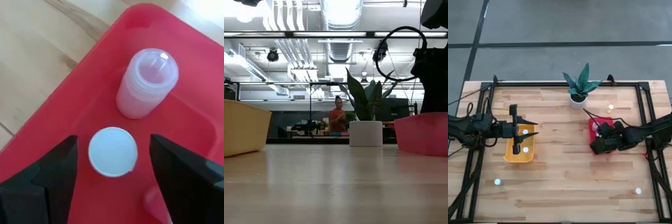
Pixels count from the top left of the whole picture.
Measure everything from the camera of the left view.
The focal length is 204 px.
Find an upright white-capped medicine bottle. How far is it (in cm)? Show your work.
Location: (112, 155)
Edge pixels: (112, 127), (112, 177)
Size in the image = 177 - 127 = 50 px
Physical size: about 2.5 cm
Depth = focal length * physical size / size in the image = 204 * 2.5 / 50 = 10.2 cm
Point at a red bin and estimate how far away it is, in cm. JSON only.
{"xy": [193, 124], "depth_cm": 17.3}
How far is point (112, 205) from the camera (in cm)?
15.3
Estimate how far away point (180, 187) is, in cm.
7.7
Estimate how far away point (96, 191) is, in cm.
15.6
